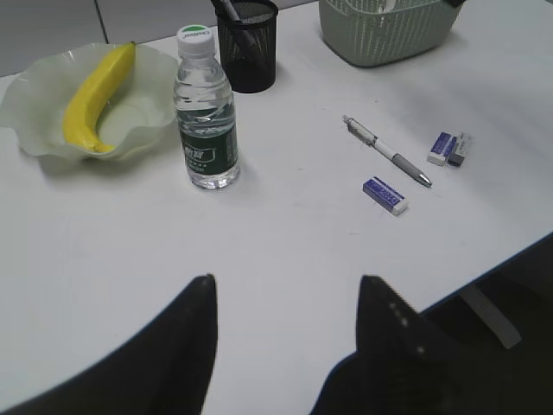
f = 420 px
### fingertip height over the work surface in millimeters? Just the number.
243

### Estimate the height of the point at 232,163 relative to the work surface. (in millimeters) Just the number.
31

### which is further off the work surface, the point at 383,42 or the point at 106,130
point at 383,42

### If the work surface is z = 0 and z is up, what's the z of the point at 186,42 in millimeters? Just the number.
170

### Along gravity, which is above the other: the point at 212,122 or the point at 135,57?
point at 212,122

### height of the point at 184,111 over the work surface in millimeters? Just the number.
105

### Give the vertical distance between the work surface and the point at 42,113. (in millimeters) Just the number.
20

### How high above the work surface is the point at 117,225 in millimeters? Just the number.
0

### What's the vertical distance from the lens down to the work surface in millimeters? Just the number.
356

